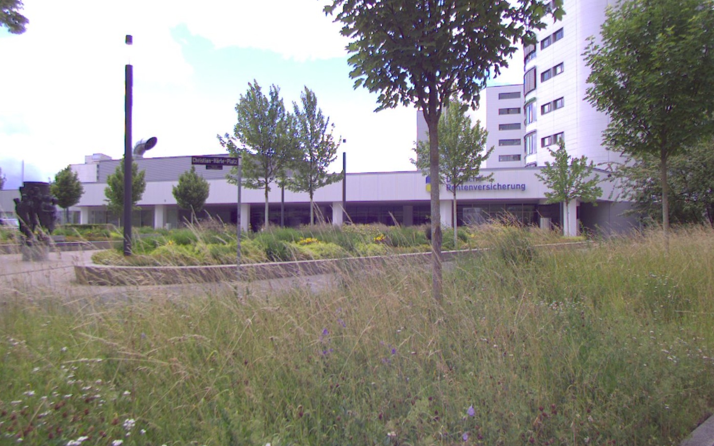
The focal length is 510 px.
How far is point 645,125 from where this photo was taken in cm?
1227

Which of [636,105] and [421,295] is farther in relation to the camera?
[636,105]

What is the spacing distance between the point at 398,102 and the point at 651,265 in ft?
15.1

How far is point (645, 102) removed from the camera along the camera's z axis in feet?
37.7

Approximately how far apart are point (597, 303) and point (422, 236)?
14.7 m

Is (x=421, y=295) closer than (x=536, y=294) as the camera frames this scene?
Yes

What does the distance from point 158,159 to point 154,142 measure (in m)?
4.86

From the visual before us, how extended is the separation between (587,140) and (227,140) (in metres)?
37.2

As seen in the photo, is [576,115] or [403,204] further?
[403,204]

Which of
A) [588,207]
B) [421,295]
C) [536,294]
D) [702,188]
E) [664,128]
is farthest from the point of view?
[588,207]

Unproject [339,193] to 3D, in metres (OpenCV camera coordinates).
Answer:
(-1.64, -2.54, 45.74)

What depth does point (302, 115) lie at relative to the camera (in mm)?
22751

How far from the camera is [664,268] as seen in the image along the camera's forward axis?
25.4ft

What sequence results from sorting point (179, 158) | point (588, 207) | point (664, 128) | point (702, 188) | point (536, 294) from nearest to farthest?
1. point (536, 294)
2. point (664, 128)
3. point (702, 188)
4. point (588, 207)
5. point (179, 158)

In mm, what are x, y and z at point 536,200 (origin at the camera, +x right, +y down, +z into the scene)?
(16668, -1977, 47878)

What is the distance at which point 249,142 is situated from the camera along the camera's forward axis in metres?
21.0

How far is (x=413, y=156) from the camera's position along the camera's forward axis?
2189cm

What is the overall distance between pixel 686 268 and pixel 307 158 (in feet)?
58.7

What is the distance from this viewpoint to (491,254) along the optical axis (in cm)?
920

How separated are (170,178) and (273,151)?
115 feet

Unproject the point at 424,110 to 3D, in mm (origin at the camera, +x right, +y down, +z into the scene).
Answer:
(775, -1246, 5861)

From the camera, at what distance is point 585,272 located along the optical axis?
777 cm

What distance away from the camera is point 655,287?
22.9 feet
